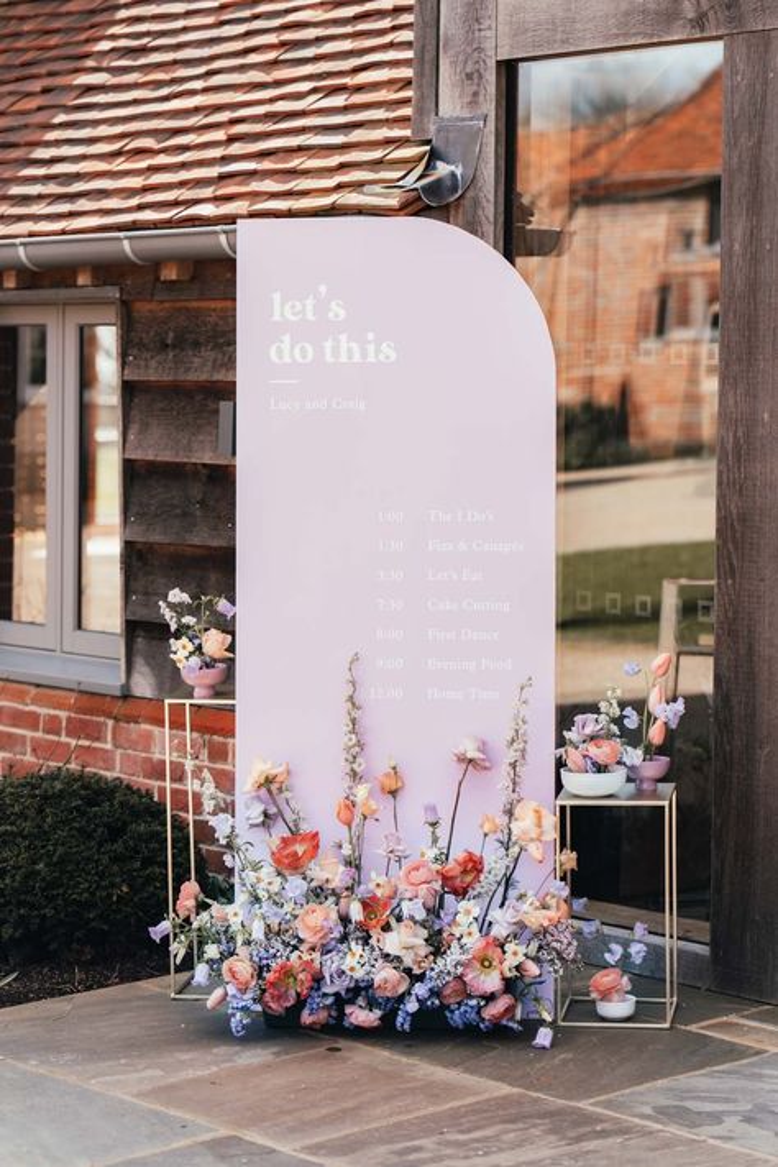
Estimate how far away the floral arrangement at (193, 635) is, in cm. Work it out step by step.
Edge pixels: (180, 589), (180, 673)
Actual size ≈ 25.3 cm
Apparent size = 673 - 589 = 84 px
Focal length ≈ 2100 px
Depth = focal length * actual size / apparent size = 2100 * 25.3 / 84 = 632.5 cm
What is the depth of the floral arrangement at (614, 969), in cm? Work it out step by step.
Edge pixels: (642, 922), (601, 1001)
Actual size ≈ 25.0 cm
Apparent size = sqrt((642 - 601)^2 + (1001 - 922)^2) = 89 px
Depth = focal length * actual size / apparent size = 2100 * 25.0 / 89 = 589.9 cm
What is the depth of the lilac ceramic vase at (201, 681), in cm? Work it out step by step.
Edge pixels: (181, 676), (227, 676)
Actual size ≈ 14.0 cm
Apparent size = 227 - 181 = 46 px
Depth = focal length * actual size / apparent size = 2100 * 14.0 / 46 = 639.1 cm
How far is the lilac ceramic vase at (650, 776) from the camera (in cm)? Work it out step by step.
Edge pixels: (630, 772), (668, 772)
Actual size ≈ 10.8 cm
Apparent size = 668 - 630 = 38 px
Depth = focal length * actual size / apparent size = 2100 * 10.8 / 38 = 596.8 cm
